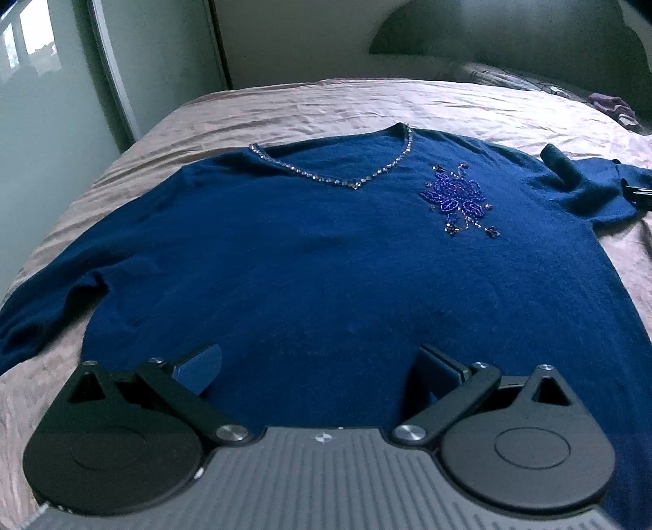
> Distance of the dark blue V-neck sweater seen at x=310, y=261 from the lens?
20.1 cm
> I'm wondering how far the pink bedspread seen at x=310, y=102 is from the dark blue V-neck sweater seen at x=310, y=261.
42.7 cm
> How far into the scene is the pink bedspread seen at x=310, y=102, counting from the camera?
49.8 cm
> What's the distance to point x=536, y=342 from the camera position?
14.0 cm
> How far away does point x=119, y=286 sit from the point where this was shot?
19.8 cm
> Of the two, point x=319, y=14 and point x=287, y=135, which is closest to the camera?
point x=287, y=135
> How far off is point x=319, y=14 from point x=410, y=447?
161.6 cm
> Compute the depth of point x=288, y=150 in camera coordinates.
33.8 cm
